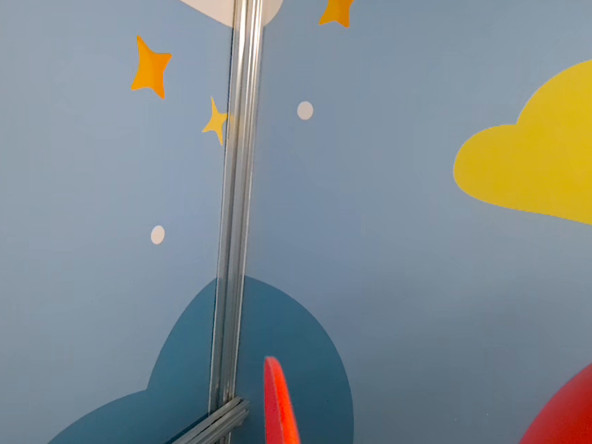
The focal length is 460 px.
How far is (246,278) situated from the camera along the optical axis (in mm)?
806

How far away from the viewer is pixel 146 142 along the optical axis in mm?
606

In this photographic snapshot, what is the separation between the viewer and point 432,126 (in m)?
0.65

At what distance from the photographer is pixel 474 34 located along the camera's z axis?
619 mm

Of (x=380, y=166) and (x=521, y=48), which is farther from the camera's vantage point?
(x=380, y=166)

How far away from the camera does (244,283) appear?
0.81 meters

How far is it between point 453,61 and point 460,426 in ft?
1.57

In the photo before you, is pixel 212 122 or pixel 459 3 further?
pixel 212 122

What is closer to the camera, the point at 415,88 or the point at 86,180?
the point at 86,180

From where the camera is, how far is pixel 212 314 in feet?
2.62

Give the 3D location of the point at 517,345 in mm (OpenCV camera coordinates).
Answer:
(308, 162, 620)

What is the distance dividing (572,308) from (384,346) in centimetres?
26.5

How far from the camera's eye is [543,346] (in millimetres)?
606

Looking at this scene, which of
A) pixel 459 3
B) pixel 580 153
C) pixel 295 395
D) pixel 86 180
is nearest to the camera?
pixel 86 180

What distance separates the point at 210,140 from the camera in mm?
723

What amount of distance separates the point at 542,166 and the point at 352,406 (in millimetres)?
437

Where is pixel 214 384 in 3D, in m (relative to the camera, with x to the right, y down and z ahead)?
(-0.151, 0.285, 0.834)

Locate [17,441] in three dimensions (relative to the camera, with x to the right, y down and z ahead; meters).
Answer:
(-0.310, 0.229, 0.498)

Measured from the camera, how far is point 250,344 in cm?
82.0

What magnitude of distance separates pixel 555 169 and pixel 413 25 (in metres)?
0.25

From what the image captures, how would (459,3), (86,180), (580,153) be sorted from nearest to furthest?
1. (86,180)
2. (580,153)
3. (459,3)

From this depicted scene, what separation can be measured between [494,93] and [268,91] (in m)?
0.33

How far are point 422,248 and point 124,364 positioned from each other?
0.45 meters
